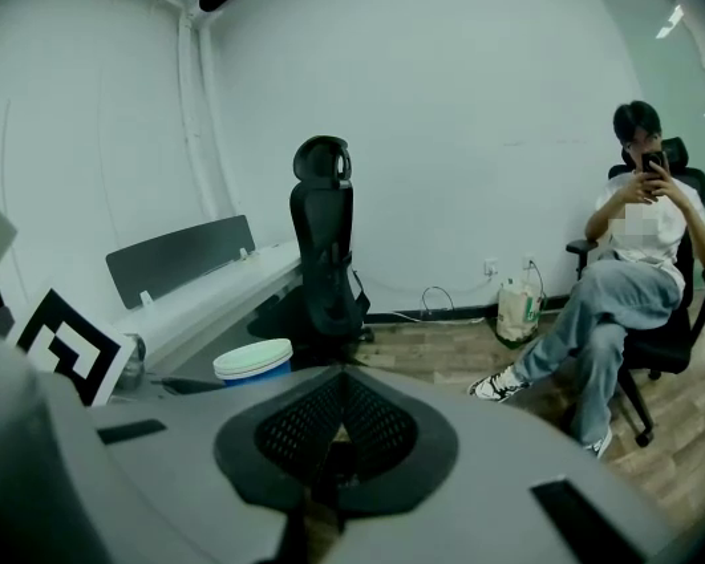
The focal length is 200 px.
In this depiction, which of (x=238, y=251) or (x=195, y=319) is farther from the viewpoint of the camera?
(x=238, y=251)

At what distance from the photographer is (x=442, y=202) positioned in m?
1.029

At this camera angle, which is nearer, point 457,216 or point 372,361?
point 457,216

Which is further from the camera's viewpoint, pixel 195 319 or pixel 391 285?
pixel 391 285

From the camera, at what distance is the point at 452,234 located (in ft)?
3.579

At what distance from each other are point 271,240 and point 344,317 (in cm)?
85.7

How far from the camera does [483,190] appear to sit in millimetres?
938

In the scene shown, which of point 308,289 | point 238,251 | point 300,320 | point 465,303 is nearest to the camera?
point 308,289

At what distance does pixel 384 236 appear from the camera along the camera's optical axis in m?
1.197

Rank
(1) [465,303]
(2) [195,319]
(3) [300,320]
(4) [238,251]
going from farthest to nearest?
(1) [465,303]
(4) [238,251]
(3) [300,320]
(2) [195,319]

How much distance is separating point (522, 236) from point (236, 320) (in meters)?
1.444

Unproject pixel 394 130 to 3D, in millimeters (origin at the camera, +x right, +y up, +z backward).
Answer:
(239, 823, -922)

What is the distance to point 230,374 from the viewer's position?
138 mm

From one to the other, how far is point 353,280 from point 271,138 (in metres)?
1.058

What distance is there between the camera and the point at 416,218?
110.5 cm

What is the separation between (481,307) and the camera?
122.7 centimetres

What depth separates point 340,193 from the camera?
31.64 inches

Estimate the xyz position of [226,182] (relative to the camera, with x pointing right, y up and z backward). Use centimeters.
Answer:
(-81.0, 63.5, -107.0)

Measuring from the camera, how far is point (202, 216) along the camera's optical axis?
0.981m

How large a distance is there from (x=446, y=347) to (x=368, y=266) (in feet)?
2.293

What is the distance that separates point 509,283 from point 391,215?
82.9 cm

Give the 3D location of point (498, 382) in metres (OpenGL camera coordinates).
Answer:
(0.525, -0.367, -0.600)

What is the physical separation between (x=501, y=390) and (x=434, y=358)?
488 mm
